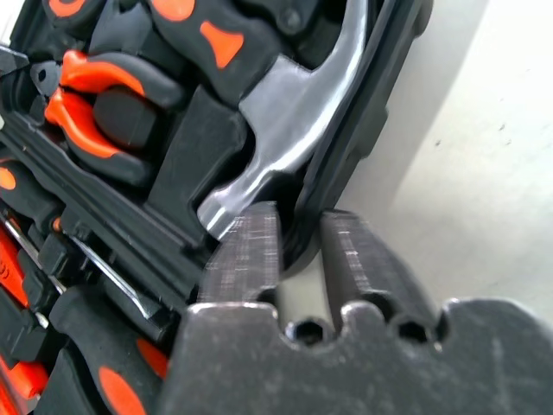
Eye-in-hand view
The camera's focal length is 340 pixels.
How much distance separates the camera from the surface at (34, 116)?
The camera is 209mm from the surface at (34, 116).

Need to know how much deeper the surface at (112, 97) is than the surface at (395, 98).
About 47mm further away.

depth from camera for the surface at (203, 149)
Roughly 134mm from the viewpoint.

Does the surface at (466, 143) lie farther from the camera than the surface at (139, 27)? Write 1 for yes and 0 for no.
0

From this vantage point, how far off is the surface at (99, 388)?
Close to 135mm.

